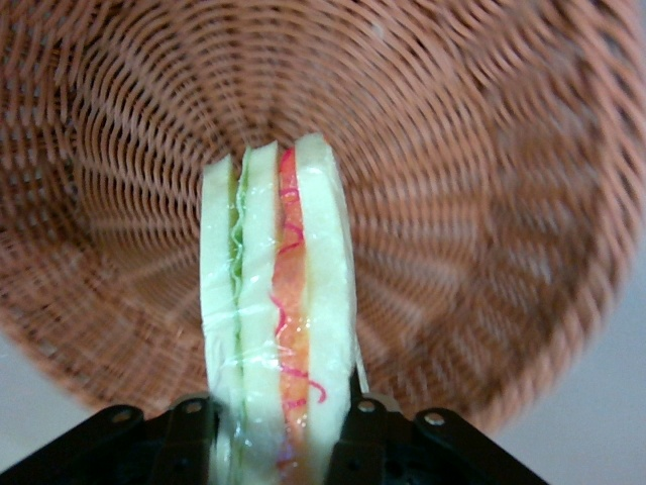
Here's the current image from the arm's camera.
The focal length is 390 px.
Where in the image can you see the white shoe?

I don't see the white shoe anywhere in the frame.

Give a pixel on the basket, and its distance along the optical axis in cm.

(486, 152), 17.3 centimetres

